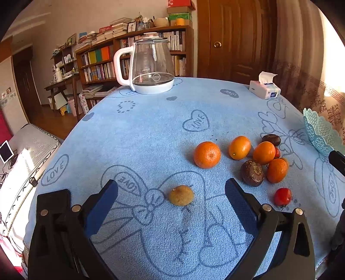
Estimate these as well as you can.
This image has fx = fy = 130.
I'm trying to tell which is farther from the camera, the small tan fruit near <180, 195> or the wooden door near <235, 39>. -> The wooden door
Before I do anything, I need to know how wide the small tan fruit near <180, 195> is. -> 2.9 cm
